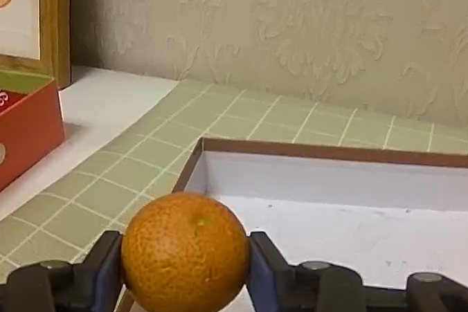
> The orange tangerine at [184, 255] stays put while the white-lined box at [408, 198] is moved to it. Is that move closer to the camera or farther from the camera?
closer
> In this image, would the orange tangerine at [184, 255] be right or left of the white-lined box at [408, 198]?
left
> Does the orange tangerine at [184, 255] measure narrower than 5 cm?
Yes
